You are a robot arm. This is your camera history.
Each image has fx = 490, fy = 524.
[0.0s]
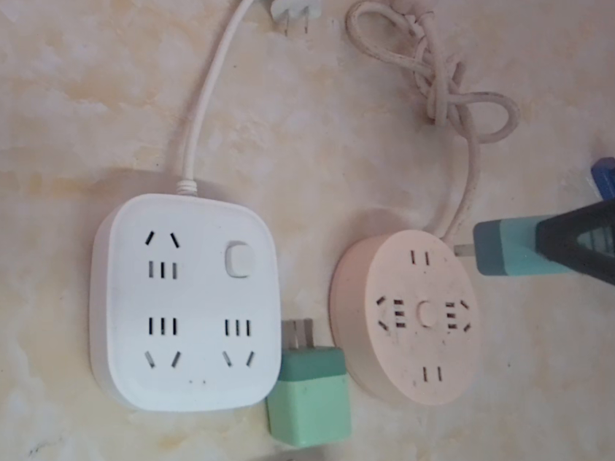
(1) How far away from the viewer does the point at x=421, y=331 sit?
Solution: 339mm
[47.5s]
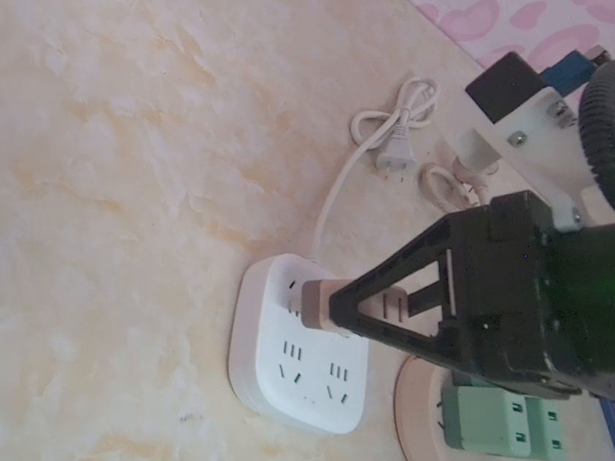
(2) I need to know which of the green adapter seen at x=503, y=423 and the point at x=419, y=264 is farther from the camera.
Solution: the green adapter seen at x=503, y=423
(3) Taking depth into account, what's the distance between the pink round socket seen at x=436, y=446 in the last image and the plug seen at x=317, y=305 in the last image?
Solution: 169mm
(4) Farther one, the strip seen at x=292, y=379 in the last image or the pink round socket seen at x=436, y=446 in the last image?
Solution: the pink round socket
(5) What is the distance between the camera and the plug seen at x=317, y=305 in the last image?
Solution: 305mm
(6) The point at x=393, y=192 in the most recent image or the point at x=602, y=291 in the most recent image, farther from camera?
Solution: the point at x=393, y=192 in the most recent image
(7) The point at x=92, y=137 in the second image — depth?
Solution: 283mm
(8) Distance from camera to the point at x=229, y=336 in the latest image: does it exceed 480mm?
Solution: no
